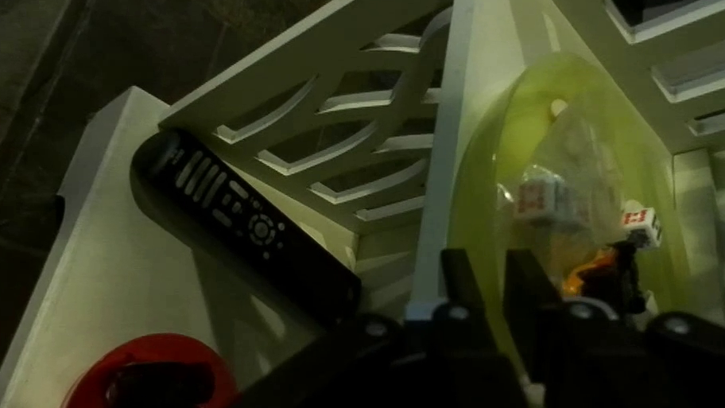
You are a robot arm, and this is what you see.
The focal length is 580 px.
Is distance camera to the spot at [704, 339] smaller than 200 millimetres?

yes

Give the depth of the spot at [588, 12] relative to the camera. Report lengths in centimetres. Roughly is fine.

29 centimetres

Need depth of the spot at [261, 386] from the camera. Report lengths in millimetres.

102 millimetres

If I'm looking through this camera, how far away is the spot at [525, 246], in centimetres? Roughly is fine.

19 centimetres

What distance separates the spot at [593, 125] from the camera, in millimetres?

233 millimetres

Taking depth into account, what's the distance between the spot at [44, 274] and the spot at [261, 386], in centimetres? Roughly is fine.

36 centimetres

